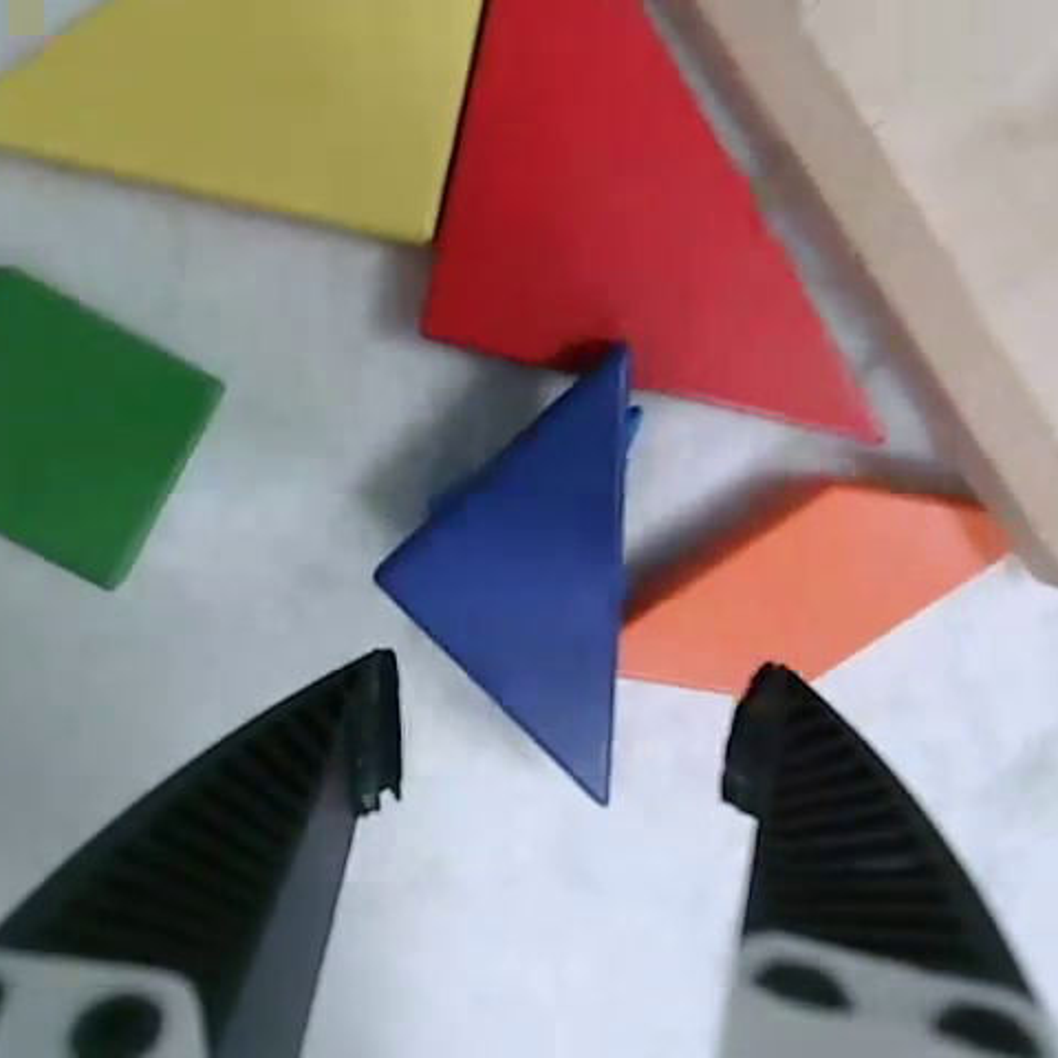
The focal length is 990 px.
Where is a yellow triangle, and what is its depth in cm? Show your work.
Position in the image: (307, 109)
Opposite edges: (57, 38), (456, 123)
Size in the image = √((456 - 57)² + (123 - 38)²) = 408 px
Physical size ≈ 5.3 cm
Depth = focal length × physical size / size in the image = 990 × 5.3 / 408 = 12.9 cm
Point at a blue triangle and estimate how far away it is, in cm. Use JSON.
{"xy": [512, 571], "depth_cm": 13.9}
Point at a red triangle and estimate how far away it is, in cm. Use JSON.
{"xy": [600, 219], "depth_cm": 13.9}
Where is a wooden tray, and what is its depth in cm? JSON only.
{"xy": [957, 137], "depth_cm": 13.9}
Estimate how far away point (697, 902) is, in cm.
16.7
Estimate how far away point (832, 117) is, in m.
0.136
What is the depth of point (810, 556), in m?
0.148
